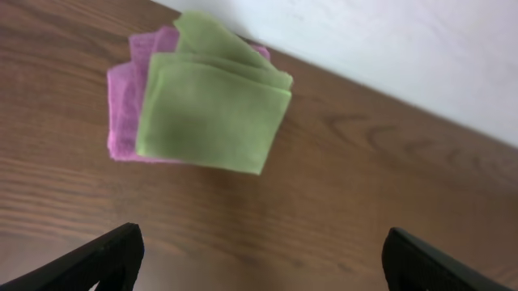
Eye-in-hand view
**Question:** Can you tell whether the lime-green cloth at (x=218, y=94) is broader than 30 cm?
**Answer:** no

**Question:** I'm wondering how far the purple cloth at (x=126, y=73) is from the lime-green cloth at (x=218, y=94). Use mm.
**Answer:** roughly 124 mm

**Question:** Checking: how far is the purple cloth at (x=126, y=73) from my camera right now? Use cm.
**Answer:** roughly 31.3 cm

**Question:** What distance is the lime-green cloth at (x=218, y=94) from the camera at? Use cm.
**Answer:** roughly 28.2 cm

